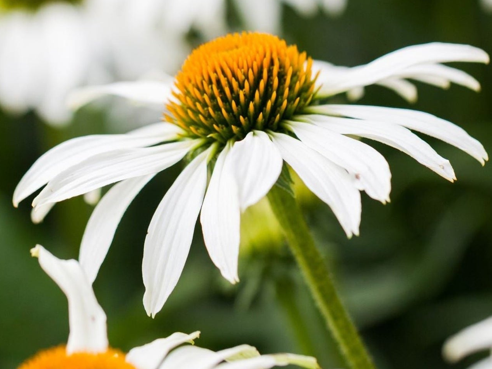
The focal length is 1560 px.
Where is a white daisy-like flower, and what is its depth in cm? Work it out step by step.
Location: (248, 146)
Opposite edges: (16, 200), (484, 60)
Size in the image = √((484 − 16)² + (200 − 60)²) = 488 px
True size ≈ 9.5 cm
Distance = focal length × true size ÷ size in the image = 1560 × 9.5 ÷ 488 = 30.4 cm
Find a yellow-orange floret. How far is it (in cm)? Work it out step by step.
Location: (241, 87)
Opposite edges: (166, 107), (312, 68)
Size in the image = √((312 − 166)² + (107 − 68)²) = 151 px
True size ≈ 3.1 cm
Distance = focal length × true size ÷ size in the image = 1560 × 3.1 ÷ 151 = 32.0 cm
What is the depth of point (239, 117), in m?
0.317
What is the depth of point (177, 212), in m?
0.294
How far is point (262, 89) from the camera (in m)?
0.319
